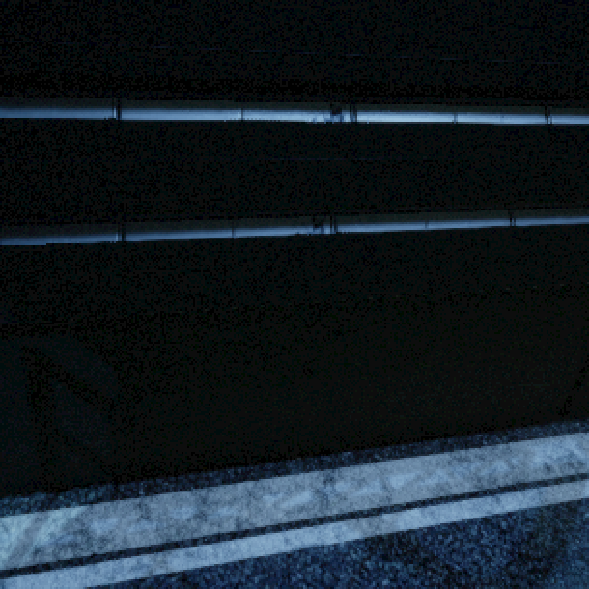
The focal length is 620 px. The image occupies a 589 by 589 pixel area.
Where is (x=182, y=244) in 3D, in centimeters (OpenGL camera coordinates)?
(-77, 38, -434)

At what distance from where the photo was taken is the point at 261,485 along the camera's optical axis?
6.52 m

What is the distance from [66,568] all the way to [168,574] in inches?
33.3

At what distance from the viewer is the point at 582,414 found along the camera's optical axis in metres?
7.44

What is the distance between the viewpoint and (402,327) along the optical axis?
575 cm

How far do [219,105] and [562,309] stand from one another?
4.10 m

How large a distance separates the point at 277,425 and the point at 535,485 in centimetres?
280

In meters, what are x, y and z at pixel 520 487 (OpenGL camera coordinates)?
(2.33, -1.89, -6.79)

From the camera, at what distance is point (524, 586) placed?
240 inches

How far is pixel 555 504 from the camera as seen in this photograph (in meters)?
6.69

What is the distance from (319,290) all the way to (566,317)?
9.22 ft

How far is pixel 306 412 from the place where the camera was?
6.27 meters

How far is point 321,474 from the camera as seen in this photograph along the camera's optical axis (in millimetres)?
6671

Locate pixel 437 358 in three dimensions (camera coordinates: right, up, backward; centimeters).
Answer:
(139, -56, -616)

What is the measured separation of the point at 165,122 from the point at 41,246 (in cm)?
120

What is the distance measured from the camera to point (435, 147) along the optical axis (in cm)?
421

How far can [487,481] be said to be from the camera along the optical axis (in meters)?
6.80

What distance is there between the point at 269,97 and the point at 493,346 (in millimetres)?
3637
